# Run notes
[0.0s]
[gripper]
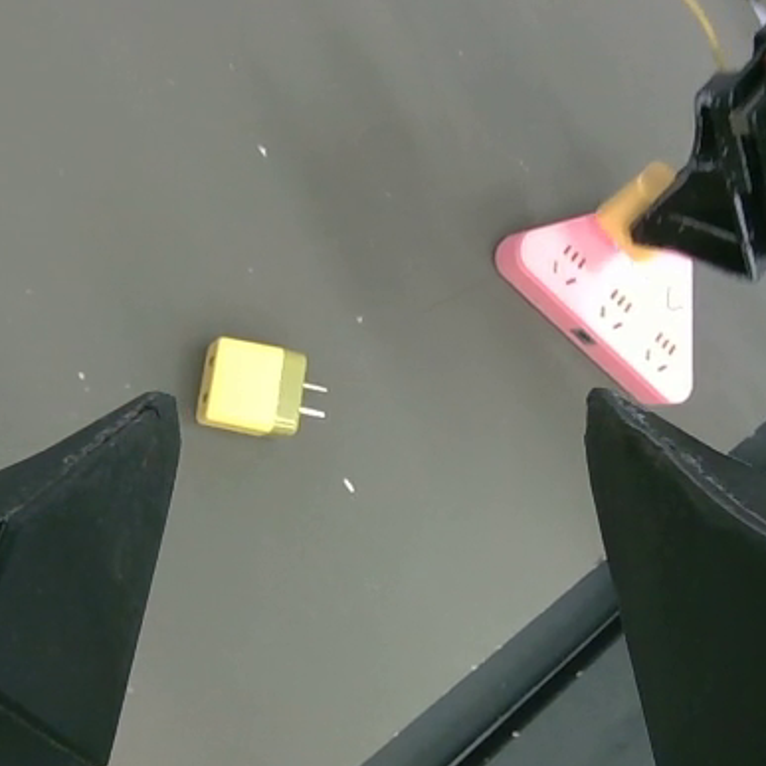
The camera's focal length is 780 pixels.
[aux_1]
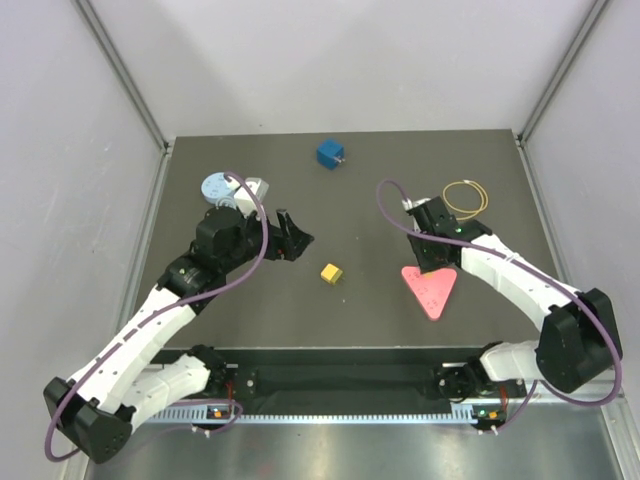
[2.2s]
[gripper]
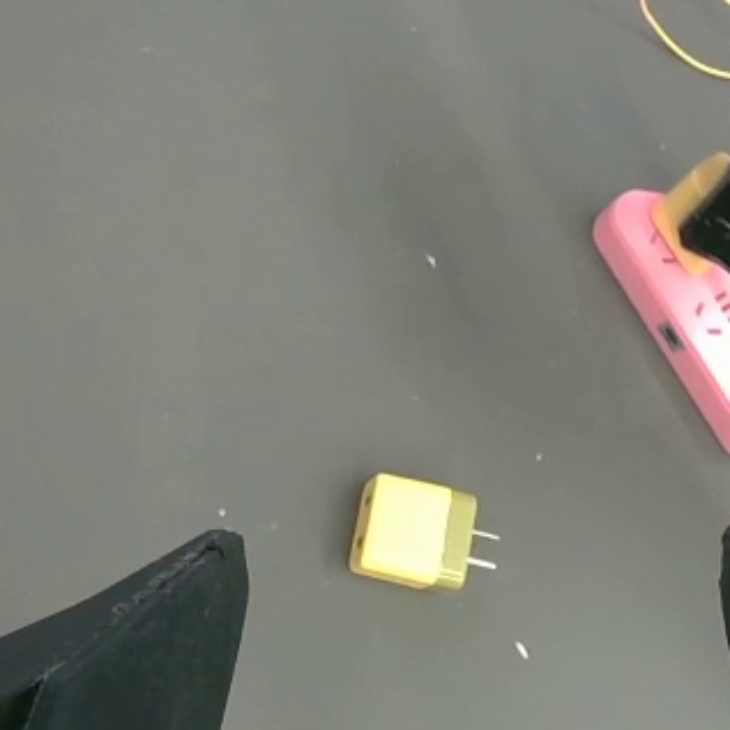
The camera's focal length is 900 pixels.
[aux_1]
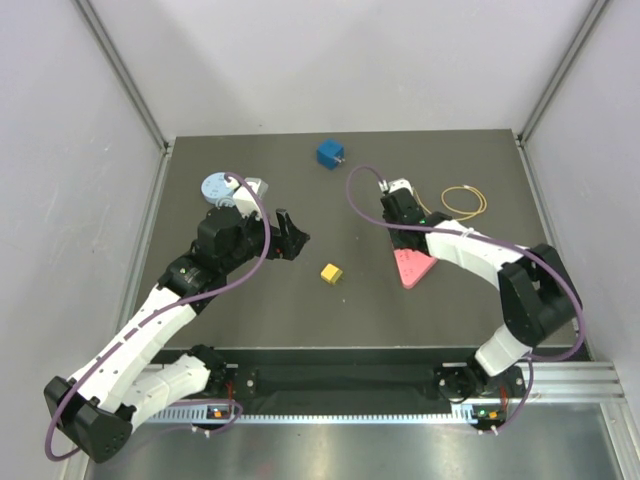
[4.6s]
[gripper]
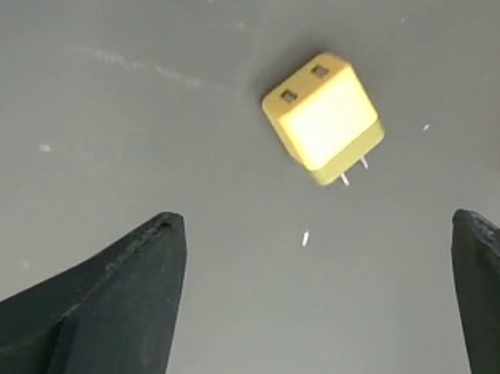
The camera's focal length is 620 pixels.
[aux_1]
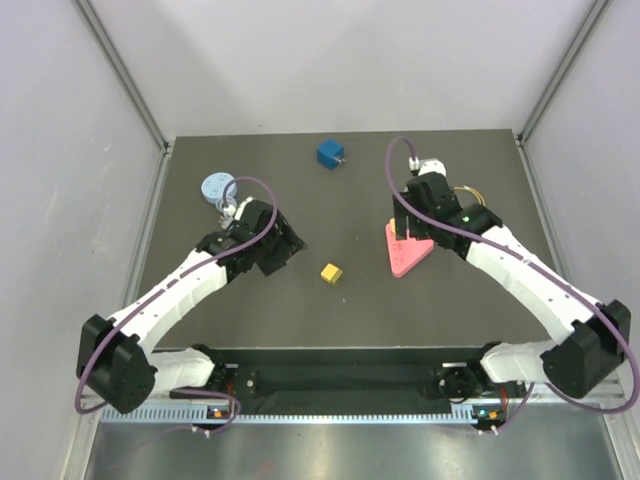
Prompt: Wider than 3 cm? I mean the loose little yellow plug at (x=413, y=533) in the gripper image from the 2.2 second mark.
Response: yep

